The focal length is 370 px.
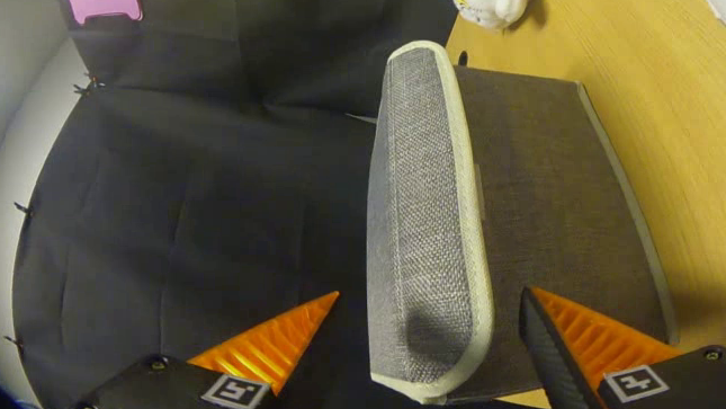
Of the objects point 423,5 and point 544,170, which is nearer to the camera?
point 544,170

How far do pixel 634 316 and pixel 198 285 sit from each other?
0.908 m

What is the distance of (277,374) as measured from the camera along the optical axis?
96 mm

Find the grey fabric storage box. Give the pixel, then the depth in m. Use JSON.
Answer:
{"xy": [566, 194], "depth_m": 0.201}

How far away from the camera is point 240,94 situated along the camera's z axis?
1.077 m

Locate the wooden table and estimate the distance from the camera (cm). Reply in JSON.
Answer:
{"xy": [713, 183], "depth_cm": 14.8}

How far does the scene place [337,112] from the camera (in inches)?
42.82

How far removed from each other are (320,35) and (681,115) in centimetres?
85.9

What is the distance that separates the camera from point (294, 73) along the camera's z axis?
975 millimetres

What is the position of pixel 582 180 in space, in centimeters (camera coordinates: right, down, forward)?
(14.0, -1.4, 20.7)

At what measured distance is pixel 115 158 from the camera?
37.54 inches

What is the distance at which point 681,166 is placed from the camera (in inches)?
6.91

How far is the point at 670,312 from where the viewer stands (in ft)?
0.561

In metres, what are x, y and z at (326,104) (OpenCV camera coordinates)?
(-0.116, -0.343, 1.081)

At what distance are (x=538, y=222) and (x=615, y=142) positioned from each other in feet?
0.461

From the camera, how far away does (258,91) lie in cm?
106.1

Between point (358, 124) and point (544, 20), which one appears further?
point (358, 124)

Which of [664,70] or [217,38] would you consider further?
[217,38]

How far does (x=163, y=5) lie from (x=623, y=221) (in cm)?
111.3
